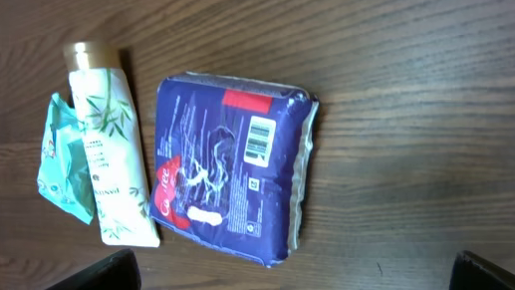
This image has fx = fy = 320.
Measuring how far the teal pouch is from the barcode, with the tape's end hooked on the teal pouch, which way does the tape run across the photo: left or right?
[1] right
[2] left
1
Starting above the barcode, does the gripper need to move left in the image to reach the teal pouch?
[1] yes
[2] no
1
